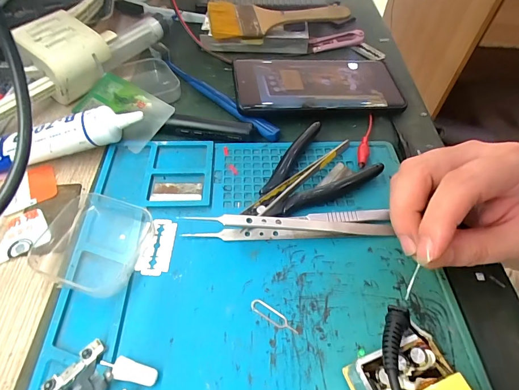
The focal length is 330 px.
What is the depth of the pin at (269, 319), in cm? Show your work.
Edge pixels: (251, 301), (297, 333)
True size across the view ≈ 3.4 cm
Apparent size = sqrt((297 - 251)^2 + (333 - 301)^2) = 56 px
Depth = focal length * true size / apparent size = 330 * 3.4 / 56 = 20.0 cm
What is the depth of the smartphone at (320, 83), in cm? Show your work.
Edge pixels: (235, 88), (398, 88)
True size across the view ≈ 16.1 cm
Apparent size = 398 - 235 = 163 px
Depth = focal length * true size / apparent size = 330 * 16.1 / 163 = 32.6 cm
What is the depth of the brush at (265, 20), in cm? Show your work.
Edge pixels: (208, 17), (349, 17)
True size across the view ≈ 16.3 cm
Apparent size = 349 - 208 = 141 px
Depth = focal length * true size / apparent size = 330 * 16.3 / 141 = 38.1 cm
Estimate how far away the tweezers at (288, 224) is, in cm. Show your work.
Edge pixels: (183, 235), (393, 230)
True size across the view ≈ 14.8 cm
Apparent size = sqrt((393 - 183)^2 + (235 - 230)^2) = 210 px
Depth = focal length * true size / apparent size = 330 * 14.8 / 210 = 23.3 cm
